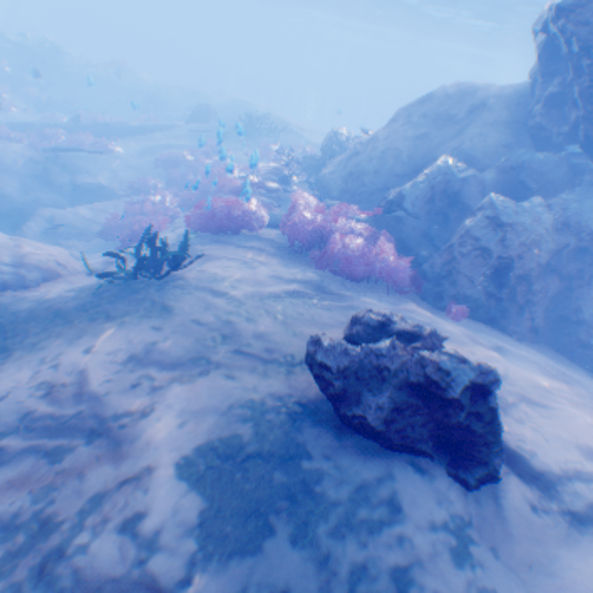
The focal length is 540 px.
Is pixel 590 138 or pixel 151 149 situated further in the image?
pixel 151 149

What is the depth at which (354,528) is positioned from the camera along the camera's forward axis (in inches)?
184

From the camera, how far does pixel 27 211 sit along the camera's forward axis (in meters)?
19.4

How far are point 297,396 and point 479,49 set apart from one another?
2214 inches

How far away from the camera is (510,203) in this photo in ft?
32.2

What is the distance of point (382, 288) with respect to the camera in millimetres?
9762

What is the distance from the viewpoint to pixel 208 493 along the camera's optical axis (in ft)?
15.9

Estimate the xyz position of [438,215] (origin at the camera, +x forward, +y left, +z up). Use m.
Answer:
(11.48, -3.13, 1.83)

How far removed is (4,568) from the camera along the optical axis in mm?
4519

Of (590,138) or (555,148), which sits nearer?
(590,138)

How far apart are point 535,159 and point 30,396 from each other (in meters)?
10.8

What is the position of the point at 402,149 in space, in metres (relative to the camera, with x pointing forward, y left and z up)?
(13.98, -2.91, 4.01)

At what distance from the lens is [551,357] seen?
10.1m

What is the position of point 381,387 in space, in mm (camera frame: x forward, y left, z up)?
(5270, -831, -844)

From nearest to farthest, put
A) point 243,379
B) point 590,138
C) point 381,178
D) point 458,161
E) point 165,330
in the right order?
point 243,379 → point 165,330 → point 590,138 → point 458,161 → point 381,178

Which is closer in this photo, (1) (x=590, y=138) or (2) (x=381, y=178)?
(1) (x=590, y=138)

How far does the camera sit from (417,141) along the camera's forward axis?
1391 centimetres

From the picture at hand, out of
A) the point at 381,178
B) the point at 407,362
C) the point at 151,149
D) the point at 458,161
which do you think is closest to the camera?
the point at 407,362

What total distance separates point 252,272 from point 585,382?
18.9 ft

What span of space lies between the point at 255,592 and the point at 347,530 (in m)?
0.85

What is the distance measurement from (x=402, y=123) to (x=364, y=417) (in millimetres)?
11487

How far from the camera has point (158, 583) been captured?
4.37m

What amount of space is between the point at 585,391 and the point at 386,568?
4712 millimetres
